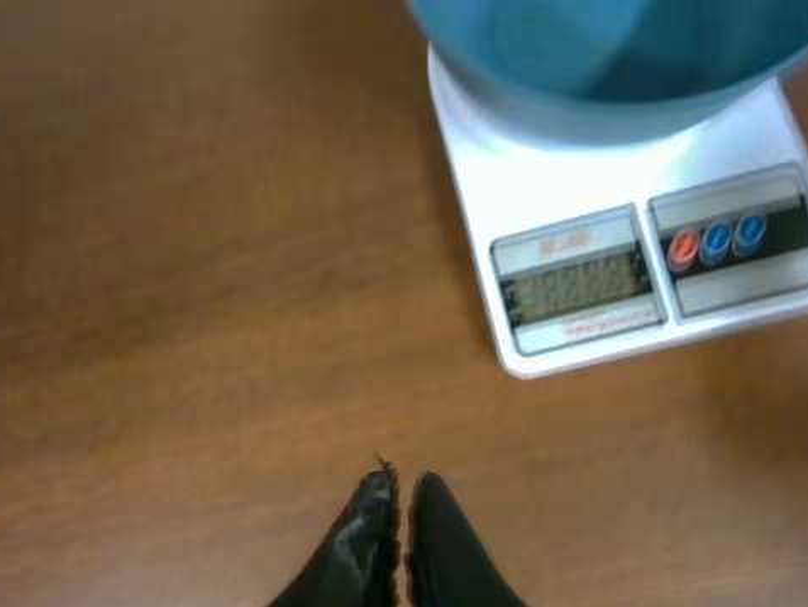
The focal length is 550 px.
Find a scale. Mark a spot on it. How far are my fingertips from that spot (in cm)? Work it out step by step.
Where the fingertips would meet: at (408, 501), depth ≈ 9.5 cm
Scale: at (656, 245), depth ≈ 24.8 cm
Ahead = object depth - fingertip depth = 24.8 - 9.5 = 15.3 cm
Right of the fingertips ≈ 11.0 cm
Down from the fingertips ≈ -6.1 cm
Distance = √(ahead² + right² + down²) = √(15.3² + 11.0² + (-6.1)²) = 19.8 cm
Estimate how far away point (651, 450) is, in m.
0.249
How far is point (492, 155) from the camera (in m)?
0.263
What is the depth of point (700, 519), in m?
0.241
